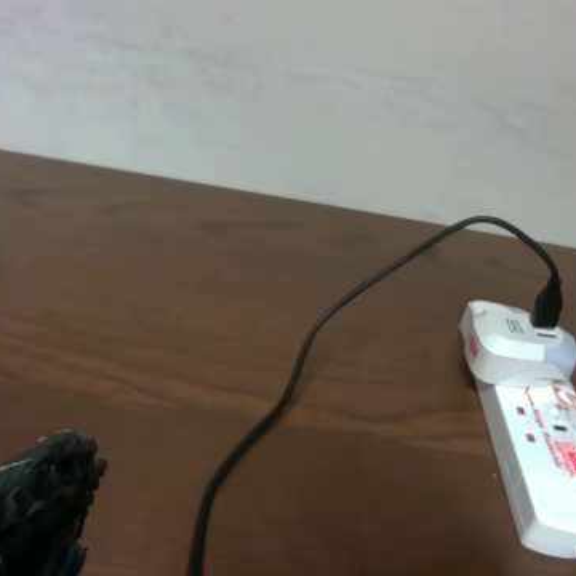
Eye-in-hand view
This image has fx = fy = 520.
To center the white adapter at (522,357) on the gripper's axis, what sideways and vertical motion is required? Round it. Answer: 0.12 m right; 0.11 m down
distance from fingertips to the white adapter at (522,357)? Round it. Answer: 0.27 m
